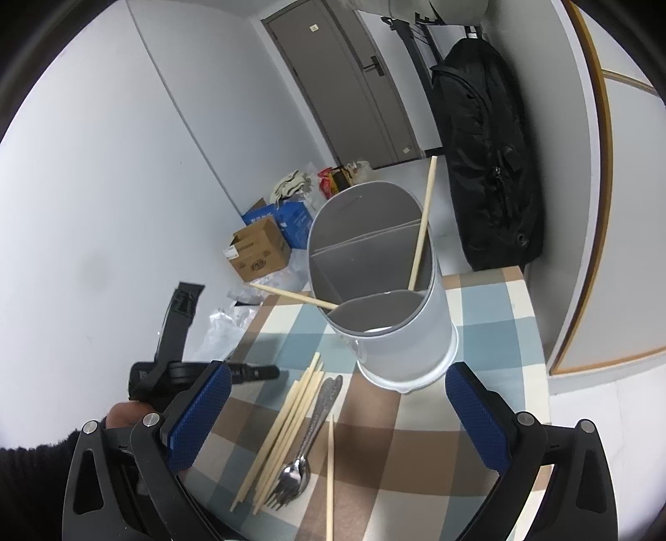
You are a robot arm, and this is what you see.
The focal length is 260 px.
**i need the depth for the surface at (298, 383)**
~30.7 centimeters

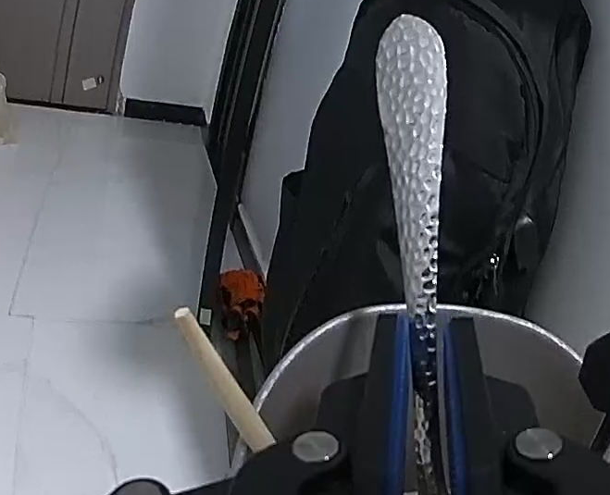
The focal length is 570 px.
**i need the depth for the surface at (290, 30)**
~123.9 centimeters

